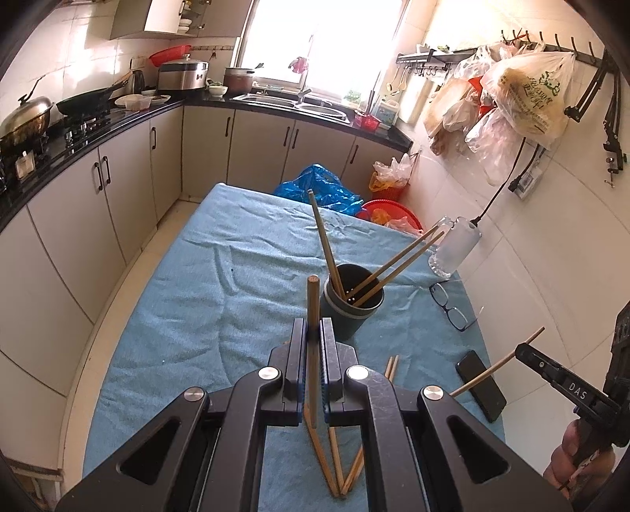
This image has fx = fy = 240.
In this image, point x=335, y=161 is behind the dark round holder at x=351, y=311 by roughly 109 cm.
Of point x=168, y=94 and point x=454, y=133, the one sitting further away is point x=168, y=94.
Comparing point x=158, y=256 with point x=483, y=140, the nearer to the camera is point x=483, y=140.
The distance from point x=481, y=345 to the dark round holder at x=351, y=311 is 39 cm.
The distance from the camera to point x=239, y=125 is 124 cm.
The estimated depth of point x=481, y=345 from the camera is 44 cm.
